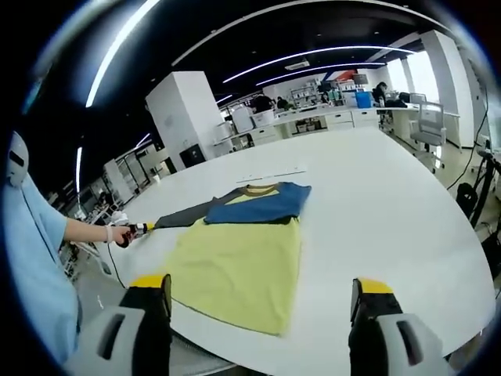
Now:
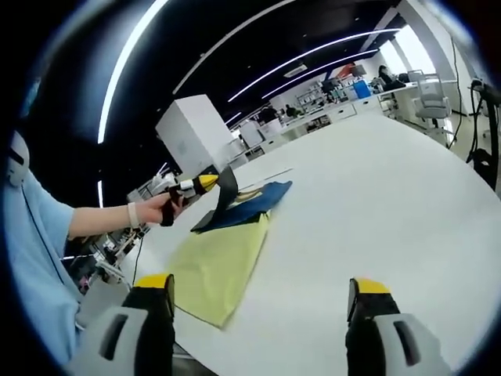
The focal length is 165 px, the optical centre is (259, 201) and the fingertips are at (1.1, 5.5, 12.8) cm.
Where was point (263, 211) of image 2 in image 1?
[293, 215]
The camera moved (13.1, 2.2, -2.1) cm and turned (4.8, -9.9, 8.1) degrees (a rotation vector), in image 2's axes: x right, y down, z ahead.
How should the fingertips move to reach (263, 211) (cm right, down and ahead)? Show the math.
In image 1: (293, 215)
Lens distortion: small
Corrected for the turn = (293, 215) rotated by (-4.8, 9.9, -8.1) degrees = (327, 223)
Disparity in x = 327 - 263 = 64 px
Pixels from centre = 327 - 259 = 68 px
Depth = (focal length * move right - pixels from centre * move ahead) / disparity = (165 * 13.1 - 68 * (-2.1)) / 64 = (2161.5 - (-142.8)) / 64 = 2304.3 / 64 = 36.0 cm
Right of the camera = (x - centre x) * depth / focal length = (263 - 259) * 36.0 / 165 = 0.9 cm
Down from the camera = (y - centre y) * depth / focal length = (211 - 201) * 36.0 / 165 = 2.2 cm
Offset = (right, down, depth) - fingertips = (0.9, 2.2, 36.0) - (1.1, 5.5, 12.8) = (-0.2, -3.3, 23.2) cm
Between the fingers? no
